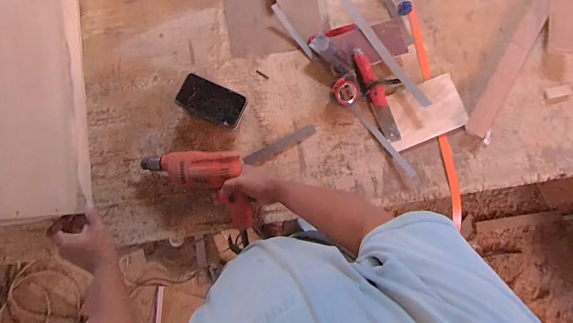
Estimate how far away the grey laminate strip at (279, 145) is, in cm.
72.3
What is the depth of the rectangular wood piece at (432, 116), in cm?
73.8
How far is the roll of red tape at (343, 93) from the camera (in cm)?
71.1
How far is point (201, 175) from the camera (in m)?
0.625
